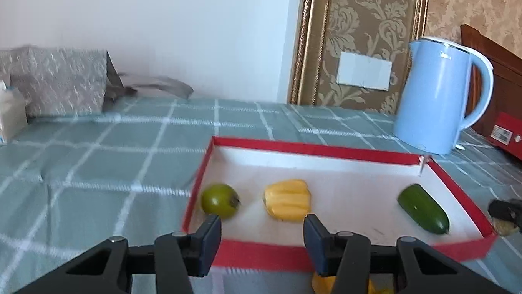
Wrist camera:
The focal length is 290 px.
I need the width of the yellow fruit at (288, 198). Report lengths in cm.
4.6
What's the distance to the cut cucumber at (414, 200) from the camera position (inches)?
11.4
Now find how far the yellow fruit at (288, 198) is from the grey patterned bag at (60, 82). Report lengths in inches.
18.1
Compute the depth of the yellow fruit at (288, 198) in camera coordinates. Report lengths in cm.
27.2
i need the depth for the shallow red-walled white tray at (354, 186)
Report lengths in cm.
34.9
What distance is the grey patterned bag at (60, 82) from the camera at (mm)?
423
